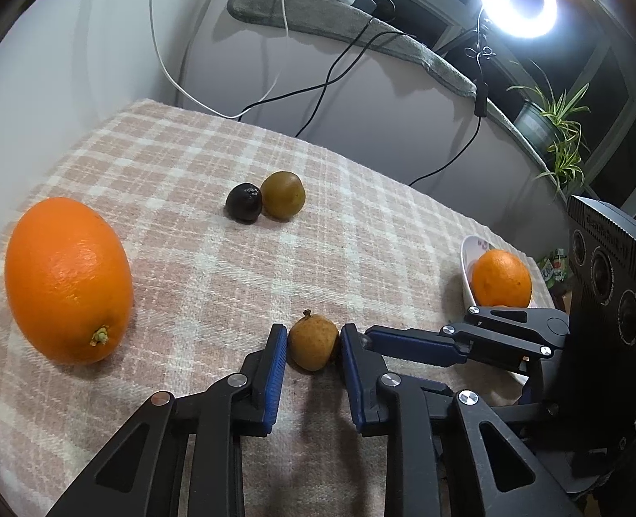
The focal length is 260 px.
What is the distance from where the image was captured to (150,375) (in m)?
0.090

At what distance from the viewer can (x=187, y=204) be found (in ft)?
0.517

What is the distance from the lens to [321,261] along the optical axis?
179 millimetres

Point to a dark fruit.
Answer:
(244, 202)

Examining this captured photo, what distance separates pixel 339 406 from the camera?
11.9 cm

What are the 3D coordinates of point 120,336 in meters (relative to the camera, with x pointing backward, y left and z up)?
(-0.078, 0.080, -0.031)

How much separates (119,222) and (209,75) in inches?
13.87

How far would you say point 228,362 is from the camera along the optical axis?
11.2 centimetres

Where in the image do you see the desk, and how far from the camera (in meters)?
[360, 247], 0.206 meters

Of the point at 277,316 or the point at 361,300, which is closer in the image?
the point at 277,316

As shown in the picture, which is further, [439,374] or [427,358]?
[439,374]

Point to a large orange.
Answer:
(68,280)

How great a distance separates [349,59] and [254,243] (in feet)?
1.178

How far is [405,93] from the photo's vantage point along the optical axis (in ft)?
1.186

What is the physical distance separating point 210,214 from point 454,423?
0.174m

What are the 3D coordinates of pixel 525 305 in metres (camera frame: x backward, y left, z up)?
(-0.188, -0.204, -0.044)

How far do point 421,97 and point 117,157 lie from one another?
45.5cm

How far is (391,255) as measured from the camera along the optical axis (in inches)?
8.55

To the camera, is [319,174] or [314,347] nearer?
[314,347]

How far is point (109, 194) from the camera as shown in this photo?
0.131 m
